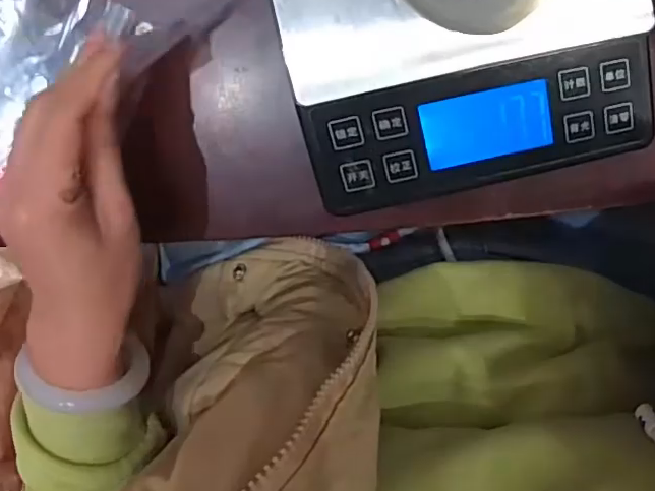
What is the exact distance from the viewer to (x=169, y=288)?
43.8 centimetres

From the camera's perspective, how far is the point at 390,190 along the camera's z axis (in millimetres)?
291

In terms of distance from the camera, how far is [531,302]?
0.308m

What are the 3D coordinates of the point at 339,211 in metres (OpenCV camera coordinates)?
(0.006, -0.016, 0.303)

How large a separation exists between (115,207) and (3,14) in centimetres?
14.1

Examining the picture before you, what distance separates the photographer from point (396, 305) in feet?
1.036

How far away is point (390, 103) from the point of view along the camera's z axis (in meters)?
0.269

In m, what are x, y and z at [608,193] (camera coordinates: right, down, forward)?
(0.142, -0.024, 0.294)

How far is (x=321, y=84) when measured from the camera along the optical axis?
0.256 meters

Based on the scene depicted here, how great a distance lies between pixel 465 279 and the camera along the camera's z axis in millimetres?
308

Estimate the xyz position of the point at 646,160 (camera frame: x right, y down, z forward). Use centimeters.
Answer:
(15.9, -3.9, 28.3)

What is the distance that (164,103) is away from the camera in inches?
11.88

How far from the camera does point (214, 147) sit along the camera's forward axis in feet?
0.998
